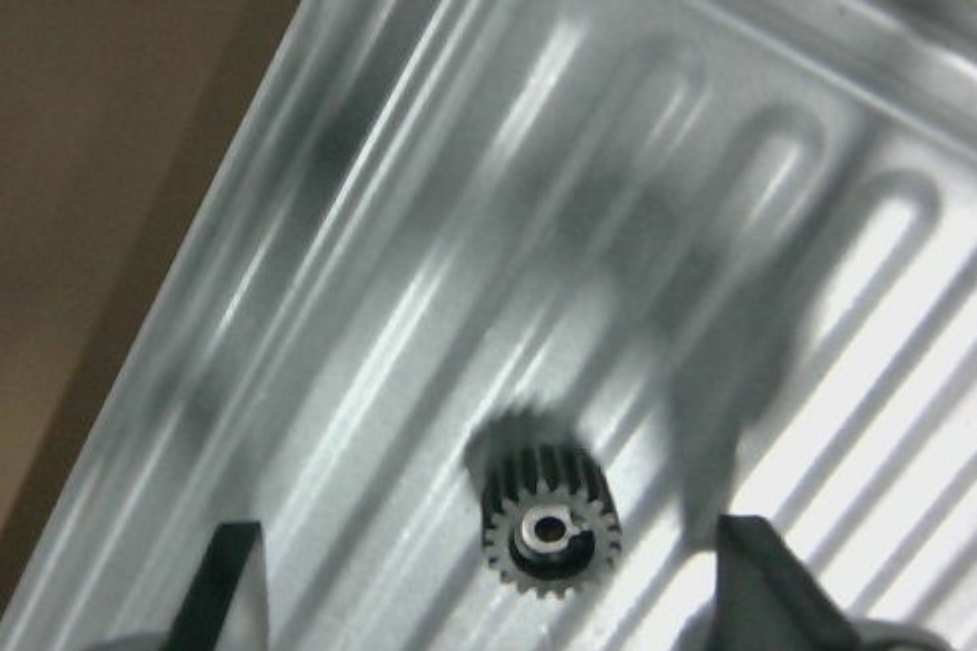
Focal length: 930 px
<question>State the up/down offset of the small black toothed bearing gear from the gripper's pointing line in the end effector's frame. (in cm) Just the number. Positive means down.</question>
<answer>-1.1</answer>
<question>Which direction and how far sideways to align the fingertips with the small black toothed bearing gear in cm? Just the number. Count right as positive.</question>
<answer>0.9</answer>
